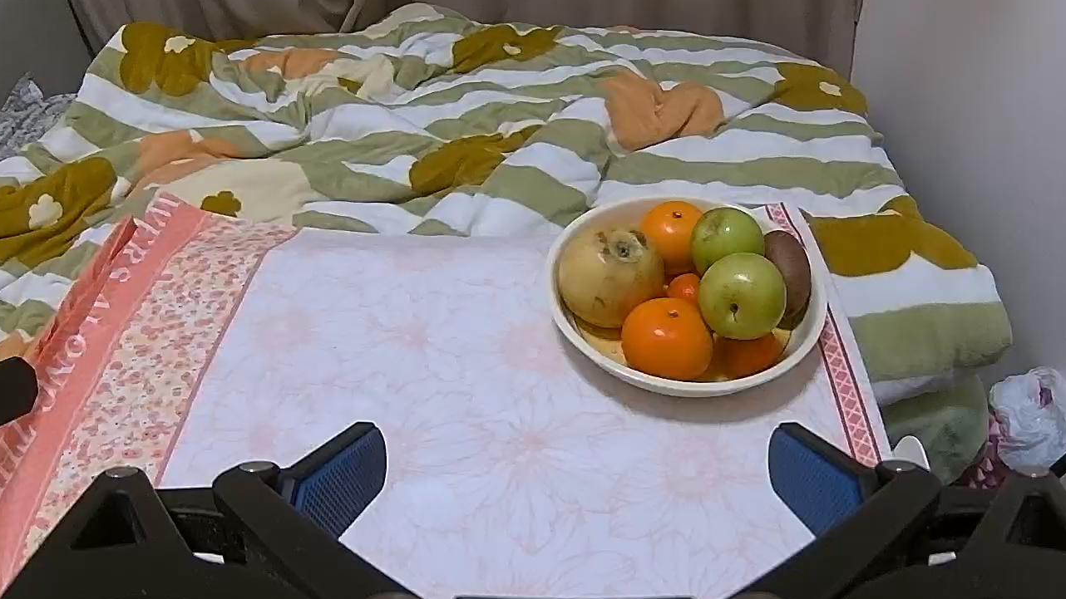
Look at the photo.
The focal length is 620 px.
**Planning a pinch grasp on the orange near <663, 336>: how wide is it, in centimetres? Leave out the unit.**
5.6

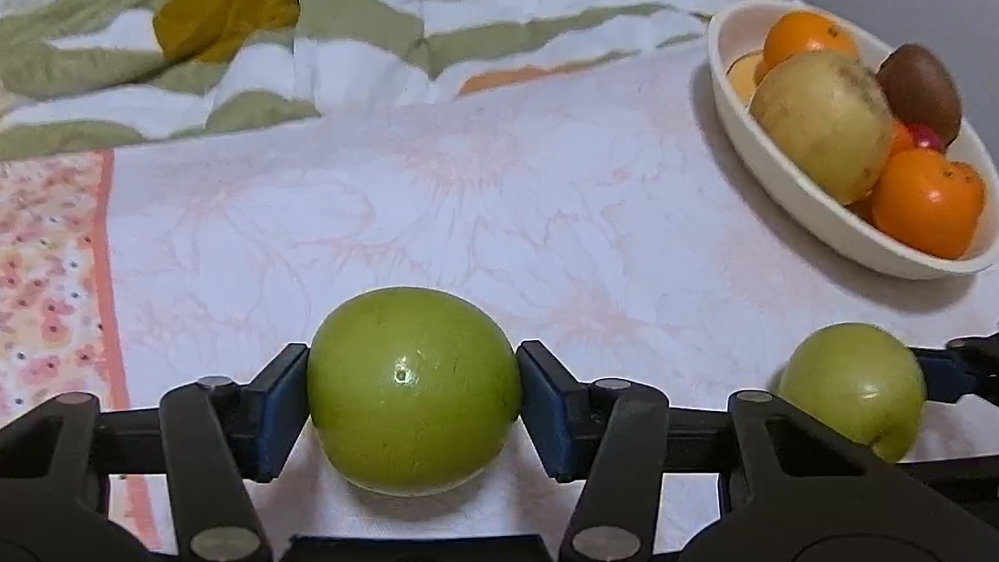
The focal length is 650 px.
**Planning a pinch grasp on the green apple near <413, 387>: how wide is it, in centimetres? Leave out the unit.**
4.7

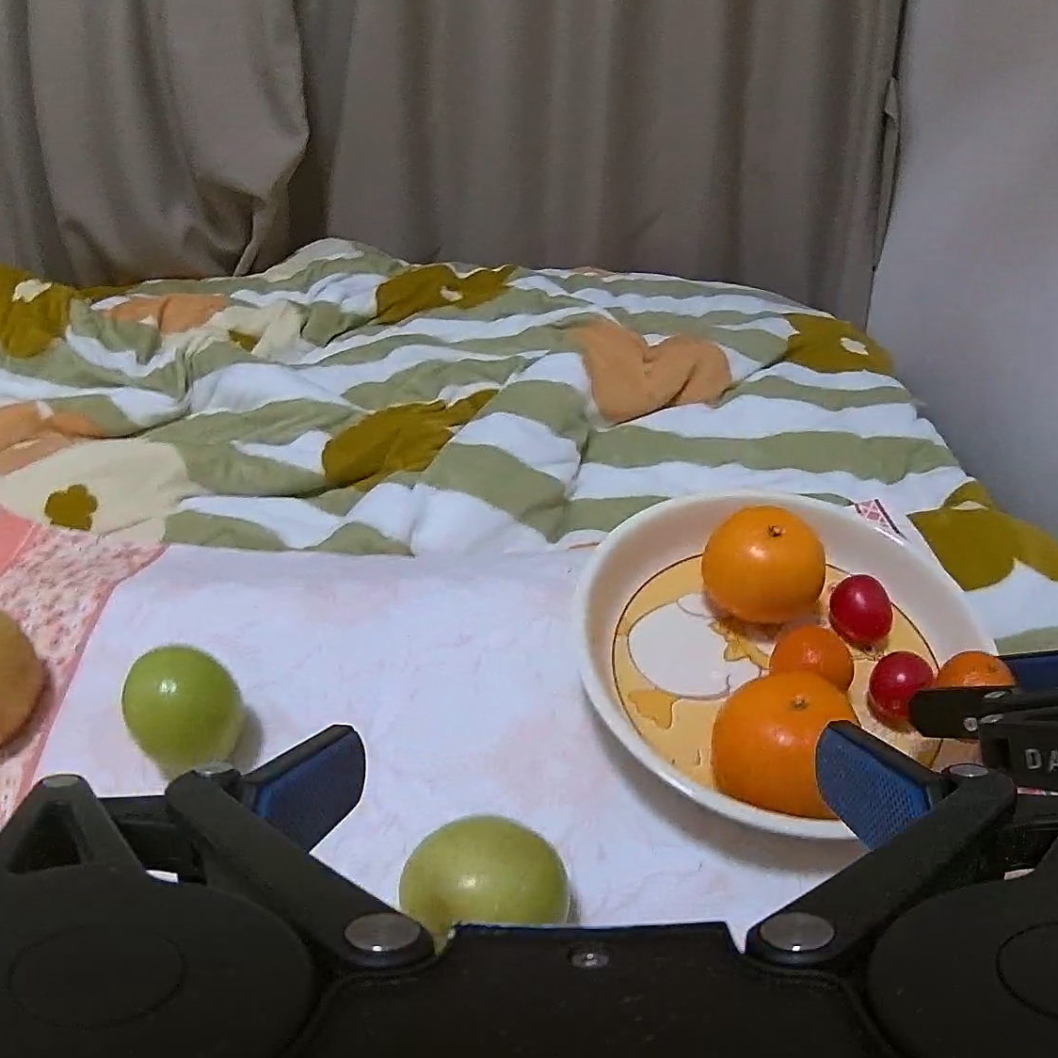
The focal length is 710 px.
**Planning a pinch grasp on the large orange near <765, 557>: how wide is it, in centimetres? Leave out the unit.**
5.9

